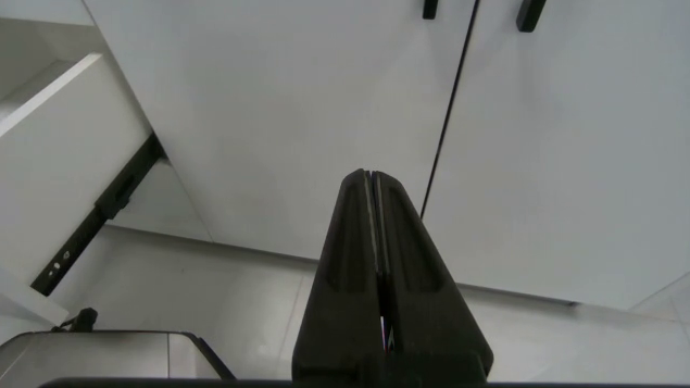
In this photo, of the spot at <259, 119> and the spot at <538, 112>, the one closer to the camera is the spot at <538, 112>.
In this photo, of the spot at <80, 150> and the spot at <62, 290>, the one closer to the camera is the spot at <80, 150>.
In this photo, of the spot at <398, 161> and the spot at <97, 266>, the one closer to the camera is the spot at <398, 161>.
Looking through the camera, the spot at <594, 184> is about 17.7 inches away.
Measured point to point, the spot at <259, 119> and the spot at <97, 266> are 24.9 inches apart.
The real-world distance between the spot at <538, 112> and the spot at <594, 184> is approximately 5.4 inches.
